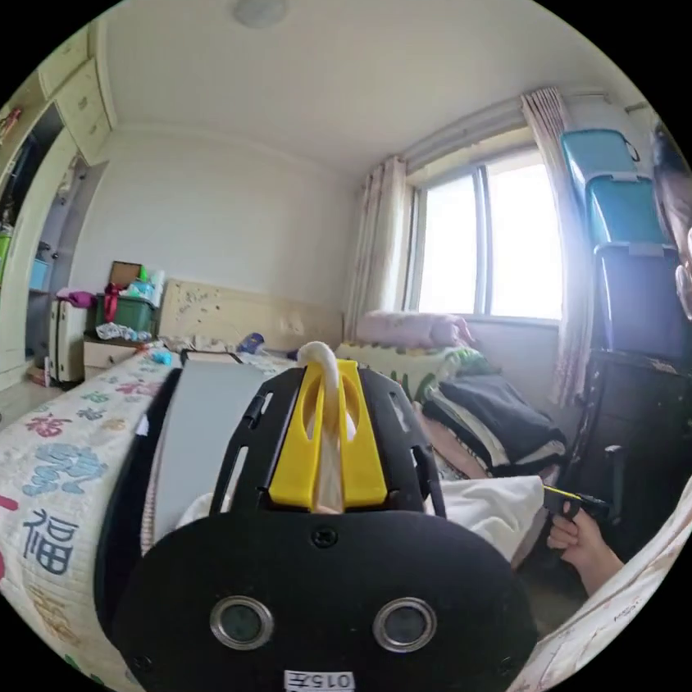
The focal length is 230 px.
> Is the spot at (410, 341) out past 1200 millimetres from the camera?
Yes.
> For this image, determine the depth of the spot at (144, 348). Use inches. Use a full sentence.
In this image, the depth of the spot at (144, 348) is roughly 63.4 inches.
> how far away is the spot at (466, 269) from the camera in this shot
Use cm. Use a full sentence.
The spot at (466, 269) lies at roughly 243.3 centimetres from the camera.
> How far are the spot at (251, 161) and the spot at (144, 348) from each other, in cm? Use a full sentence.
The real-world distance between the spot at (251, 161) and the spot at (144, 348) is approximately 314.2 centimetres.
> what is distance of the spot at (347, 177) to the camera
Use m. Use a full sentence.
Along the camera's viewing axis, the spot at (347, 177) is 3.596 metres out.
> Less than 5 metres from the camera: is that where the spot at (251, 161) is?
Yes.
